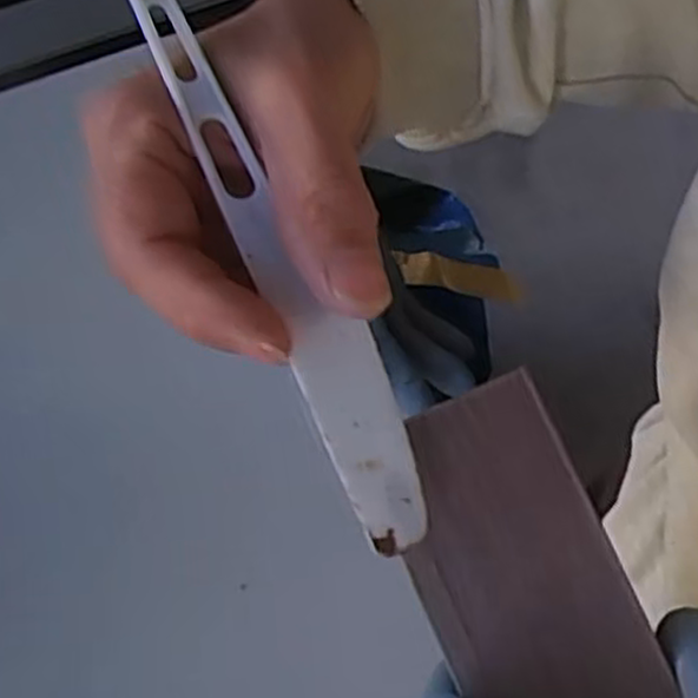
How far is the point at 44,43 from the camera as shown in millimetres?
1686

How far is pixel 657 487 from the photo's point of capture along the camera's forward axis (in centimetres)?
34.1

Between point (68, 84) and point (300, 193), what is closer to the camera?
point (300, 193)

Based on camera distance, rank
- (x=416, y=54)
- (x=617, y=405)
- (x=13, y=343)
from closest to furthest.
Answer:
(x=416, y=54) < (x=13, y=343) < (x=617, y=405)

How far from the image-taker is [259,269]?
217mm

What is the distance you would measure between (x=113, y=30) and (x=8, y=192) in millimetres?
1212

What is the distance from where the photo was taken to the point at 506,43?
27.7cm

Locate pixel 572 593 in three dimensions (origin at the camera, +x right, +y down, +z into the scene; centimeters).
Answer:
(5.5, 6.0, 22.1)

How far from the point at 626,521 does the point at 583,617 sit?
138 millimetres

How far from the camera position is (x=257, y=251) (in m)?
0.218

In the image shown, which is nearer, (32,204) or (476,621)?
(476,621)

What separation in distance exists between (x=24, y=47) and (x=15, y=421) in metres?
1.329

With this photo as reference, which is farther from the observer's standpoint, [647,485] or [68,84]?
[68,84]

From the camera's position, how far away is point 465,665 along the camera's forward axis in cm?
22.1

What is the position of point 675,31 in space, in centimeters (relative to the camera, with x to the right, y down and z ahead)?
(11.4, -11.1, 30.6)

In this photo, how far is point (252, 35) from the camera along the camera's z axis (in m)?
0.228

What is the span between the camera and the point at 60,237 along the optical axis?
62.3cm

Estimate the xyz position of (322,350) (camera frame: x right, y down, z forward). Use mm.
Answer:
(-6, 0, 215)

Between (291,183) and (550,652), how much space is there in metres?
0.130

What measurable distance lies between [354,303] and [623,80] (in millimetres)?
182

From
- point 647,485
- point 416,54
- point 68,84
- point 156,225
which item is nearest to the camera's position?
point 156,225

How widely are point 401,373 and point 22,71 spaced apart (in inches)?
57.76

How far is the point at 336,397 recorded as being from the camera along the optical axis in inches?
8.40
